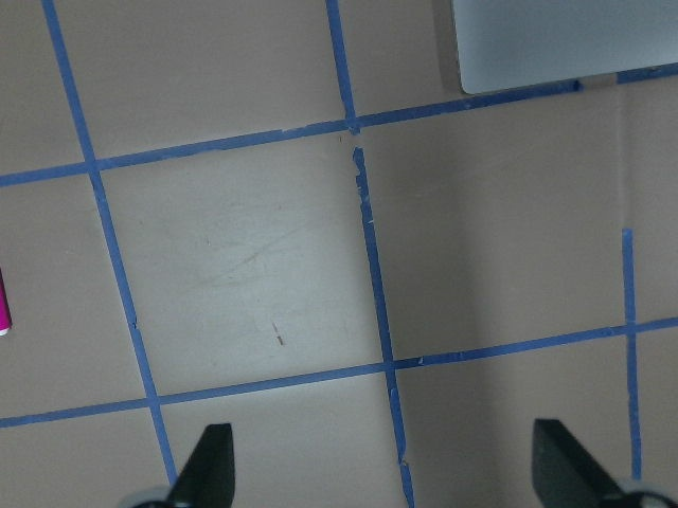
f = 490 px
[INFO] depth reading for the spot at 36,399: 500 mm
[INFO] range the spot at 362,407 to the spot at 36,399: 333 mm
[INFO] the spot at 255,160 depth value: 447 mm
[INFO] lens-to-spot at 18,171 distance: 448 mm
